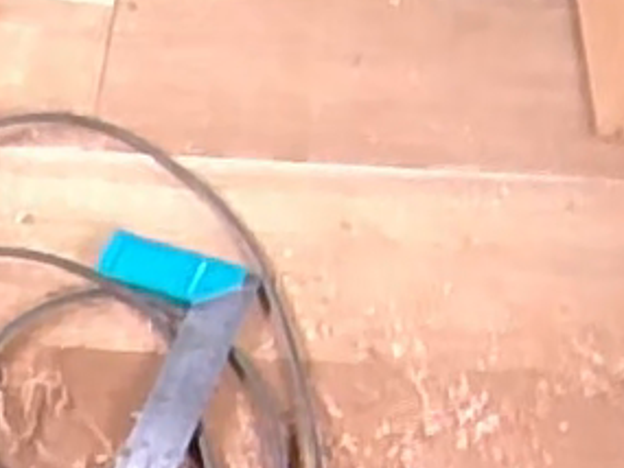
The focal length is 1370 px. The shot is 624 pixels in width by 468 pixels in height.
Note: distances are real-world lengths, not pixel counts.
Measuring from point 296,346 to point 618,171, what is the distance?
0.27 metres

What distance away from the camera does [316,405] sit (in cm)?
90.0

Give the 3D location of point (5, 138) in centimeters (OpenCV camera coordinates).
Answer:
(-23.1, -7.2, 102.2)

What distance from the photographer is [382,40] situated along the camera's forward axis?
1.07 meters

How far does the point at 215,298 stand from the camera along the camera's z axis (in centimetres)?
93.6

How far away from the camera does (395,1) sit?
1091 mm

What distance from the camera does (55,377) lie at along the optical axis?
90.7 cm

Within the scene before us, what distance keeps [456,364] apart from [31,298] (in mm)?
295

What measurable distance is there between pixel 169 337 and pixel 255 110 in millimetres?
205

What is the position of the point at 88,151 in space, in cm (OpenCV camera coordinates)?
(-16.7, -6.1, 101.7)

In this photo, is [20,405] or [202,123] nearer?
[20,405]

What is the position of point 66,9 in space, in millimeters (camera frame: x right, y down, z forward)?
(-197, -180, 1089)

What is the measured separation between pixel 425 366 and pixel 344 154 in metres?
0.19

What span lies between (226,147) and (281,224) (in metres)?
0.08

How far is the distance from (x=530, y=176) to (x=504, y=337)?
0.14 metres

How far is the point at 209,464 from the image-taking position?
87.6 centimetres

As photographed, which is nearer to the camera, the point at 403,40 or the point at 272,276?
the point at 272,276

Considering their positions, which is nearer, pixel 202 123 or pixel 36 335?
pixel 36 335

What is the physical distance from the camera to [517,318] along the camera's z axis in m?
0.94

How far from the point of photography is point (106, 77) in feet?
3.45

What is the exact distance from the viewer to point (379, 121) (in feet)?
3.39
